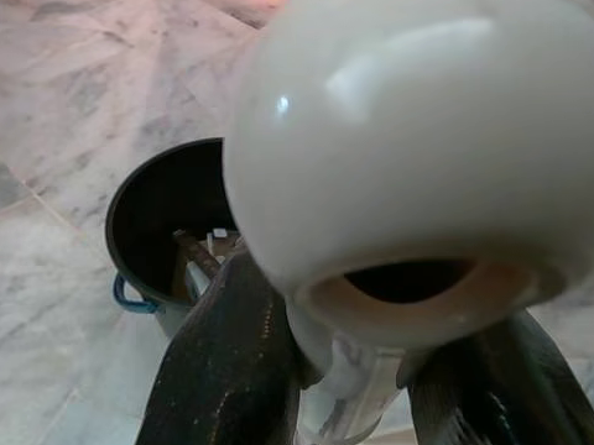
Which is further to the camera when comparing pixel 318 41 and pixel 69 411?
pixel 69 411

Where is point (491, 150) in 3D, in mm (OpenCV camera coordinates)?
(22, -8, 57)

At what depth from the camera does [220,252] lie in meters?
0.772

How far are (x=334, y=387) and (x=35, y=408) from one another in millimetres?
809

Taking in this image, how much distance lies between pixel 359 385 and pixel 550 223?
3.5 cm

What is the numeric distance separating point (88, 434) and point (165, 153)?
40.8 centimetres

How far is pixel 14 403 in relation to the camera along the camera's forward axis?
0.752 meters

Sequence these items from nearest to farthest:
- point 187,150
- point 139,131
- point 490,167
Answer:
point 490,167 < point 187,150 < point 139,131

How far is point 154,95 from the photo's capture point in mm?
1204

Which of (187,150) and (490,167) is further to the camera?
(187,150)

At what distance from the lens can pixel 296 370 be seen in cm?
6.9

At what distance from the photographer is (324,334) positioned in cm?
6.7

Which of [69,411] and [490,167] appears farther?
[69,411]

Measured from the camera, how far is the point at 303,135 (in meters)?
0.060

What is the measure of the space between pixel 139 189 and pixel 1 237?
417 mm

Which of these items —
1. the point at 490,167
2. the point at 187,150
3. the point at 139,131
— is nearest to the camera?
the point at 490,167

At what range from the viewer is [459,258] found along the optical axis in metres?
0.066

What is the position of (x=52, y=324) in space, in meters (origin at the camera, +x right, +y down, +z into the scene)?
(-0.395, 0.165, 0.830)

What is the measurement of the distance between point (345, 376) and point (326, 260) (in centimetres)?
1.9

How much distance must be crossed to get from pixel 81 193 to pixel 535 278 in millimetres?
1041

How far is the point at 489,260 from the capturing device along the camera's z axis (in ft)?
0.215

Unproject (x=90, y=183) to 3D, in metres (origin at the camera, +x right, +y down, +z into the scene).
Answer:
(-0.412, -0.079, 1.018)

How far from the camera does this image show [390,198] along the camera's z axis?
5.9cm
